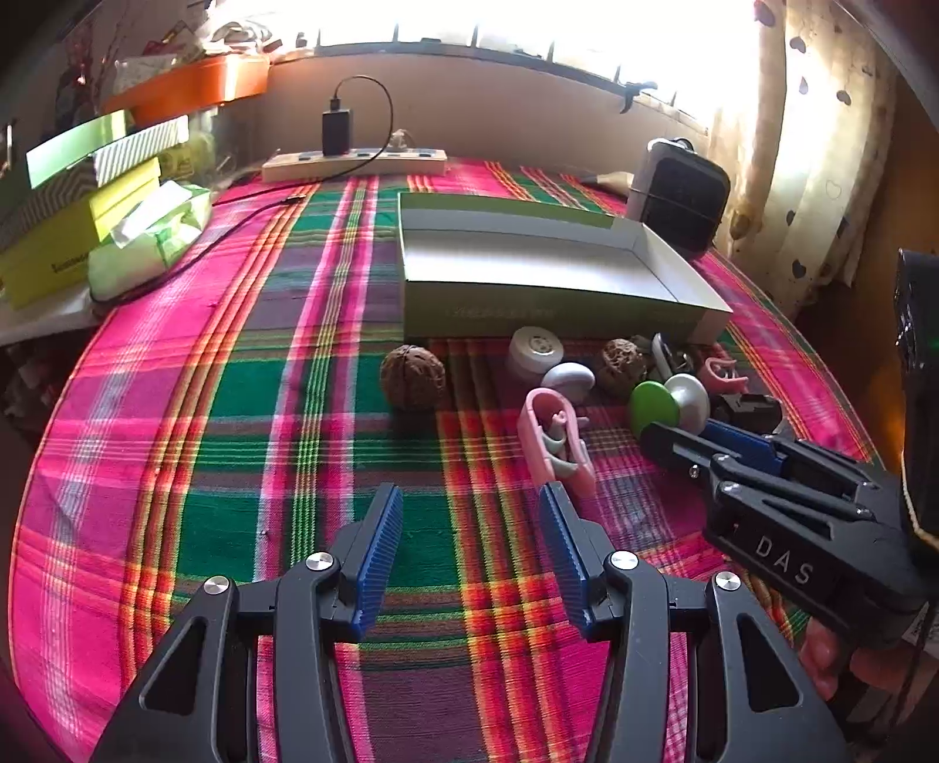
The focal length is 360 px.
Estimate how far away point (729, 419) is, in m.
0.171
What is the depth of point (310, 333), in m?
0.185
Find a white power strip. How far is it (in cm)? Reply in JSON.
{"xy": [308, 165], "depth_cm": 36.8}
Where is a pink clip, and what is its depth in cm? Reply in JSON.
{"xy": [556, 462], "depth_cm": 13.9}
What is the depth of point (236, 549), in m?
0.107
